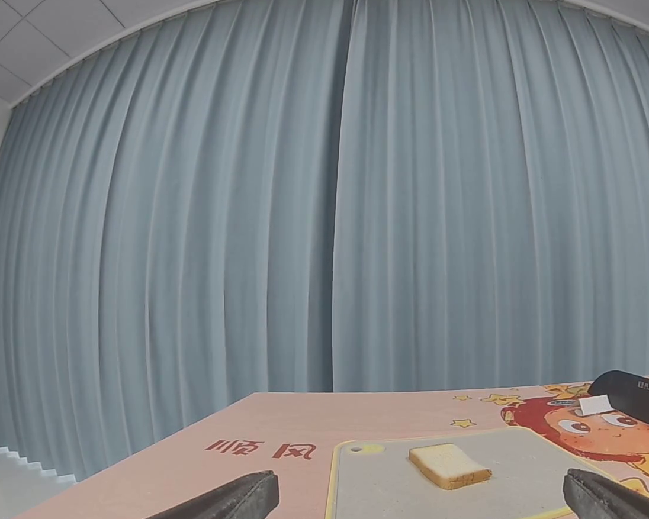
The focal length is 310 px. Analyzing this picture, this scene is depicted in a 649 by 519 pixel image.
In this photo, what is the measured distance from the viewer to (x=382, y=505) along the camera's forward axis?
7.76 inches

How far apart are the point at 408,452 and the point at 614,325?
1.300 m

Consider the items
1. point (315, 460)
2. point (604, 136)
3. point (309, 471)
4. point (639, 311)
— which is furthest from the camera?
point (604, 136)

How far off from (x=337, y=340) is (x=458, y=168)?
2.773 feet

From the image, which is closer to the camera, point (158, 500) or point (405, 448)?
point (158, 500)

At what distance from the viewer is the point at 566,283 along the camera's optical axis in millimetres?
1012

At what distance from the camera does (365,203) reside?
126.2 centimetres

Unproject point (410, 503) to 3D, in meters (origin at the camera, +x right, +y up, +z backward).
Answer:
(0.059, -0.195, -0.193)

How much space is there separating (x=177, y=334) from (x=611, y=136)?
2.237m

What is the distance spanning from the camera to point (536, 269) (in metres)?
1.036

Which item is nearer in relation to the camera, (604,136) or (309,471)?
(309,471)

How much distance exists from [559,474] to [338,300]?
3.219 ft

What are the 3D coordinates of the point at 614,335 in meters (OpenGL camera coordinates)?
(1.224, -0.274, -0.917)

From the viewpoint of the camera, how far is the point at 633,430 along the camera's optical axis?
0.737 feet

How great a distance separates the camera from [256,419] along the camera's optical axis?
47.2 centimetres

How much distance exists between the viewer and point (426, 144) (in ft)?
4.101

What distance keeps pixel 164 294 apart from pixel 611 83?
249.7cm

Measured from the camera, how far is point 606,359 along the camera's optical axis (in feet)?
2.976

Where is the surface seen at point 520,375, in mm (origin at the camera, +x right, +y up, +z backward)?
(746, -433, -975)

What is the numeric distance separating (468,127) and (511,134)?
0.199 meters

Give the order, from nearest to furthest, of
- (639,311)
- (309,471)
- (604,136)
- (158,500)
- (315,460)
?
(158,500), (309,471), (315,460), (639,311), (604,136)

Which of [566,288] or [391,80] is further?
[391,80]

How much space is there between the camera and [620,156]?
1058 mm
